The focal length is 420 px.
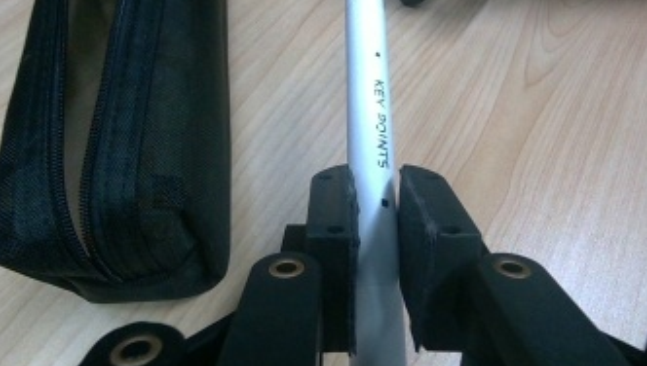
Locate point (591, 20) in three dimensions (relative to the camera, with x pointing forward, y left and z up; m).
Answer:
(0.243, -0.157, 0.095)

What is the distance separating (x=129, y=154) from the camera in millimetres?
117

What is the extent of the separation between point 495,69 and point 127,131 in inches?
7.26

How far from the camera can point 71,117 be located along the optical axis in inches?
4.90

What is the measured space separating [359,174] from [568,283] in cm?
11.2

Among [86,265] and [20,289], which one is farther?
[20,289]

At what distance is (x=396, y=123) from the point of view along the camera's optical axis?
204 millimetres

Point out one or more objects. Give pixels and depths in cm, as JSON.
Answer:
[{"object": "black pencil case", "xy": [108, 121], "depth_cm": 12.0}, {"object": "wooden counter", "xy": [603, 150], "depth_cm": 19.5}, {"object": "white pen", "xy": [365, 102], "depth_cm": 11.6}]

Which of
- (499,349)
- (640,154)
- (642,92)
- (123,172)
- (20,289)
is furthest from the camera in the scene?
(642,92)

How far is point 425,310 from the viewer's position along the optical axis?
0.260 ft

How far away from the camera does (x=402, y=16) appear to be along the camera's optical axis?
245 millimetres

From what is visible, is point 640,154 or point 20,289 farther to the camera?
point 640,154

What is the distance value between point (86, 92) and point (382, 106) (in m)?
0.089

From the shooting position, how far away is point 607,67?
0.223 metres

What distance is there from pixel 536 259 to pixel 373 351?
4.31 inches

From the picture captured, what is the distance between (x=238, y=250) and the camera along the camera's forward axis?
0.564ft

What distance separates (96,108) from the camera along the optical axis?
123 millimetres

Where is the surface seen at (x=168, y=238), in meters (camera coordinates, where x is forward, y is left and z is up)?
(0.123, 0.045, -0.016)
